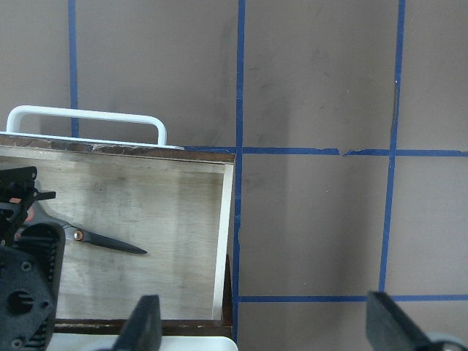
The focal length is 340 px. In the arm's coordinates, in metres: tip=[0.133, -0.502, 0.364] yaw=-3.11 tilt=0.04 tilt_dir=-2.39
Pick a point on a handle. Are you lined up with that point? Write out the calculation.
Handle: pixel (18, 112)
Spot straight below the gripper: (237, 197)
Gap right in the image ≈ -0.236 m
Gap up in the image ≈ 0.114 m
Image right, in the arm's axes = (cos(yaw), sin(yaw)) = (cos(-3.11), sin(-3.11)) = (-1.000, -0.032)
Image up, in the arm's axes = (-sin(yaw), cos(yaw)) = (0.032, -1.000)
Move = gap right × image right + gap up × image up = -0.236 × (-1.000, -0.032) + 0.114 × (0.032, -1.000) = (0.240, -0.106) m
Goal = tip + move = (0.133, -0.502) + (0.240, -0.106) = (0.373, -0.608) m
Length of the move = √(0.240² + (-0.106)²) = 0.262 m
Lined up (within 0.02 m)? 0.262 ≥ 0.02, so no
